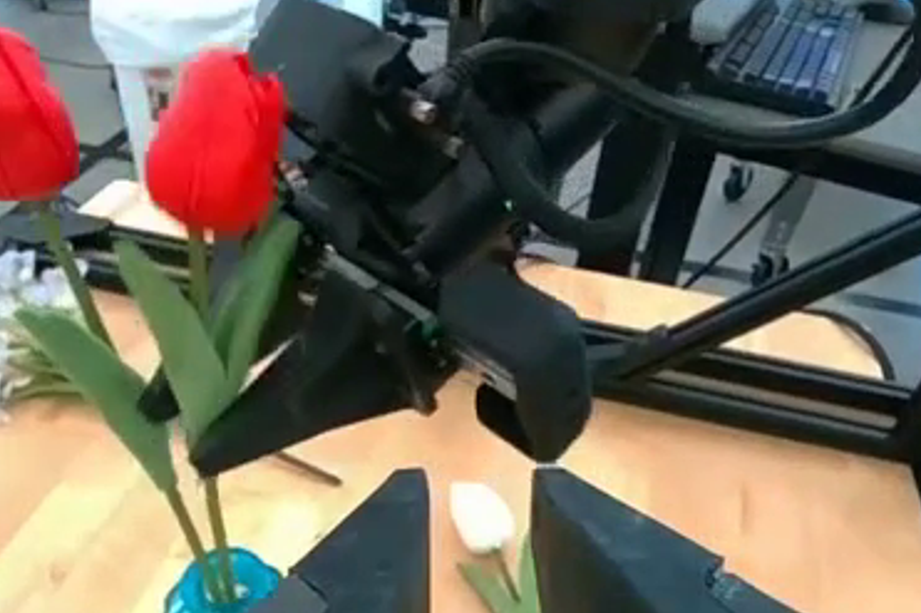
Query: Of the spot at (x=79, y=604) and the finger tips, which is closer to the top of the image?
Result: the finger tips
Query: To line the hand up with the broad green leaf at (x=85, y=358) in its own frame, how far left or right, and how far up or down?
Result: 11.4 cm left, then 2.8 cm down
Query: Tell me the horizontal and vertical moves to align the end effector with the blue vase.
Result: 9.6 cm left, then 13.9 cm down
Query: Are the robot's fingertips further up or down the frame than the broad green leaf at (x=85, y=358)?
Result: down
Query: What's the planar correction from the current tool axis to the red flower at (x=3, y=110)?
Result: 11.3 cm left, then 5.0 cm up
